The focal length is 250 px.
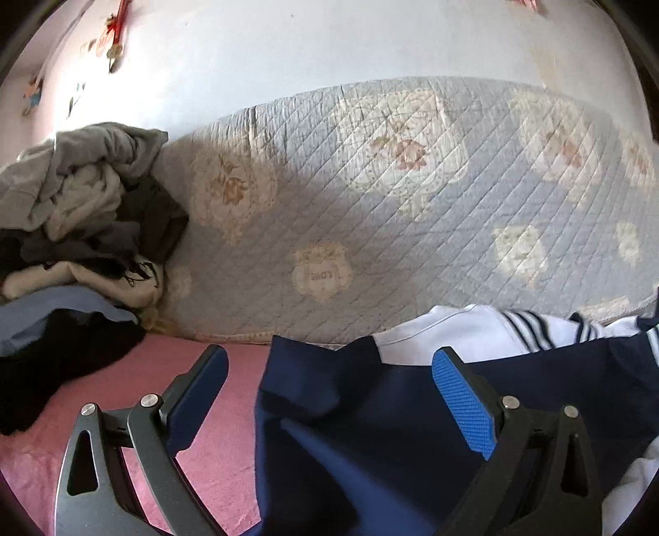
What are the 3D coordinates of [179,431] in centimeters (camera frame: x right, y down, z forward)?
(-5.1, 5.3, 6.3)

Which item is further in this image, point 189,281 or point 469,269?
point 189,281

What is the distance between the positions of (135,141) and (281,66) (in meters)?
0.362

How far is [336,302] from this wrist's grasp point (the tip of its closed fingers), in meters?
0.215

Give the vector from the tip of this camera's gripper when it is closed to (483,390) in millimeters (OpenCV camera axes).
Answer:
(57, 7, -57)

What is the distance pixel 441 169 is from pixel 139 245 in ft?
1.729

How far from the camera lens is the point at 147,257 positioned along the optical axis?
397 mm

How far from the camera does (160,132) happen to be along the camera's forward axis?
426mm

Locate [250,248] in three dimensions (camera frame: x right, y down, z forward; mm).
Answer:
(-125, -44, 390)

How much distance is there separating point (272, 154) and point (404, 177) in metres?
0.209

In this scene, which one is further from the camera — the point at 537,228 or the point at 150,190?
the point at 150,190

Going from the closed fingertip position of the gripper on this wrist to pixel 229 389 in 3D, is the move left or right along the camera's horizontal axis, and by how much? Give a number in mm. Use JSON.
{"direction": "left", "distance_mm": 105}

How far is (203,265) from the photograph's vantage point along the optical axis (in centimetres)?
41.0

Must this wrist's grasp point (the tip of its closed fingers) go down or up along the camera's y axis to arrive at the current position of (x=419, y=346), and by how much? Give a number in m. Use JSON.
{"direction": "down", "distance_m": 0.037}

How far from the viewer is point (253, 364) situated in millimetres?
283

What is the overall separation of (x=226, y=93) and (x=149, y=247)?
0.355m

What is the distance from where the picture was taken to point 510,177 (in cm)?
27.9

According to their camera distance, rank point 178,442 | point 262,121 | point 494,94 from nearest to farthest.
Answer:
point 178,442, point 494,94, point 262,121

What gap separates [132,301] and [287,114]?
0.401 meters

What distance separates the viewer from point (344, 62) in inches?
13.73

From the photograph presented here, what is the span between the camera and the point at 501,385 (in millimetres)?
168

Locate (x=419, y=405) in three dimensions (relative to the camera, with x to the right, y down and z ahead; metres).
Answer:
(0.073, 0.104, 0.178)

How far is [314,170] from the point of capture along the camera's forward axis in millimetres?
358

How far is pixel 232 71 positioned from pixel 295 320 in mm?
530

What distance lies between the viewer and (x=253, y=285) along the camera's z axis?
382mm

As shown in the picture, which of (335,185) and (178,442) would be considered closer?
(178,442)

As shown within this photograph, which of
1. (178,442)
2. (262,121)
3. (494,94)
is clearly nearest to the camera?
(178,442)
